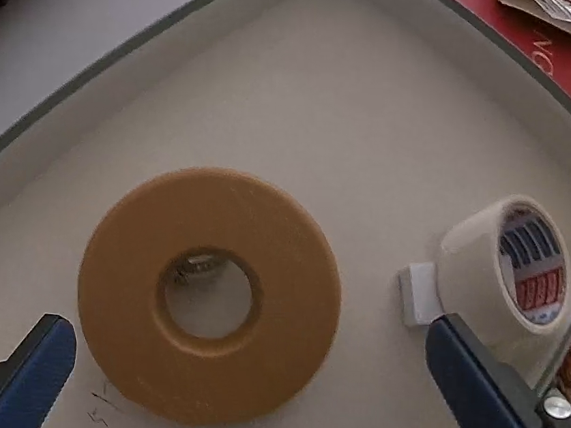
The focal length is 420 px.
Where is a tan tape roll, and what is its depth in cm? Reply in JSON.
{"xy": [186, 378], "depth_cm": 12.2}
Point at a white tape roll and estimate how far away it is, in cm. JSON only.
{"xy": [520, 249], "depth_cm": 14.5}
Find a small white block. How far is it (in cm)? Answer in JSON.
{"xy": [421, 307], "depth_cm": 14.0}
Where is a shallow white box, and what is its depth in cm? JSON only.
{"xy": [327, 73], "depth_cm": 19.3}
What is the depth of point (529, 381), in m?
0.112
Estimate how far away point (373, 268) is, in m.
0.157
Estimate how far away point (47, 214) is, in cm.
16.5
